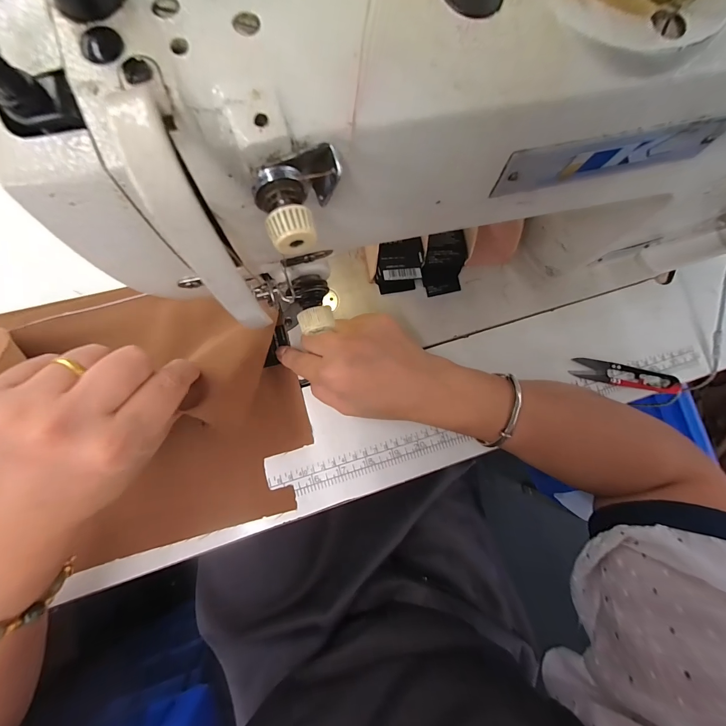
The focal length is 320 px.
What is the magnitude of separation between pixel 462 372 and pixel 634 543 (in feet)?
0.551

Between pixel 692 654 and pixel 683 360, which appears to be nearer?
pixel 692 654

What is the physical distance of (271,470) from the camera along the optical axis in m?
0.293

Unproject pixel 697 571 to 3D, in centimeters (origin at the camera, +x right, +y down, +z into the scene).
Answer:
(20.1, 12.5, 19.5)

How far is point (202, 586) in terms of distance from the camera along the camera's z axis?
35.5 cm

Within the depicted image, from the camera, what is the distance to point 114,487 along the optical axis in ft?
0.565

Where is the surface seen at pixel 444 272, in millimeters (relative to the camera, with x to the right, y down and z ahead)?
(80, -89, 319)

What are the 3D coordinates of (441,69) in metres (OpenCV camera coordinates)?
(0.025, -0.092, 0.102)

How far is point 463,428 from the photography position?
259 mm

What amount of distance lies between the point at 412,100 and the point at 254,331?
204 mm

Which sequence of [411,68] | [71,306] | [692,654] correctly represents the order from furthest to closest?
1. [71,306]
2. [692,654]
3. [411,68]

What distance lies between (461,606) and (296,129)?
1.591ft

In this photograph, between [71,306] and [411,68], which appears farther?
[71,306]

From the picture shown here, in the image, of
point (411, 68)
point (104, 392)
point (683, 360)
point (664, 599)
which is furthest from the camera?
point (683, 360)

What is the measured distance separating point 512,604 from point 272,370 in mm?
471

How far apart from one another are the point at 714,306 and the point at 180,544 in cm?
53.8

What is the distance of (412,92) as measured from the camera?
4.01 inches

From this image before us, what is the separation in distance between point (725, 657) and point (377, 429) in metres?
0.243

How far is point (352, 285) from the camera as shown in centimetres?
32.2

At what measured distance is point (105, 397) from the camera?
0.161m

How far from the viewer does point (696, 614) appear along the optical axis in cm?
19.2

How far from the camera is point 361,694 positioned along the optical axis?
10.08 inches
